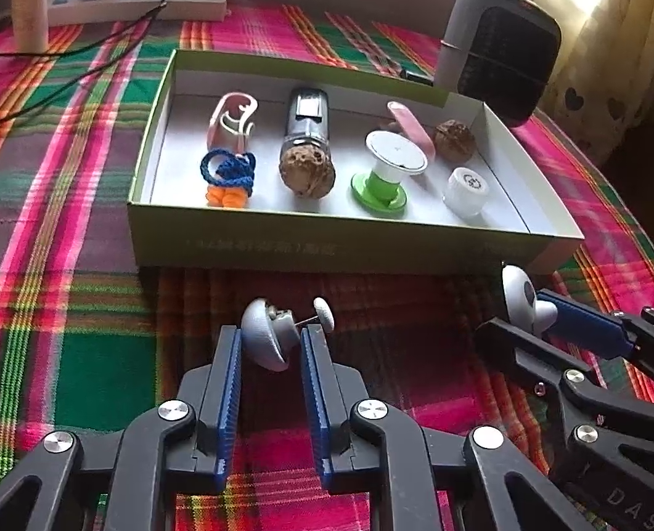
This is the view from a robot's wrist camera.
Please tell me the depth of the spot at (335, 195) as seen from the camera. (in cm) About 19.9 cm from the camera.
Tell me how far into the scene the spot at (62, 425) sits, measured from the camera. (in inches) 3.8 in.
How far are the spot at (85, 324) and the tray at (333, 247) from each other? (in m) About 0.101 m, straight-line.
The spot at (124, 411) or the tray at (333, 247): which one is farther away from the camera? The tray at (333, 247), I'd say.
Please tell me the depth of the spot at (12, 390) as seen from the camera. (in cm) Somewhere near 9.5 cm.
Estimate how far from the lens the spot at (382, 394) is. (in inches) 5.5 in or so.
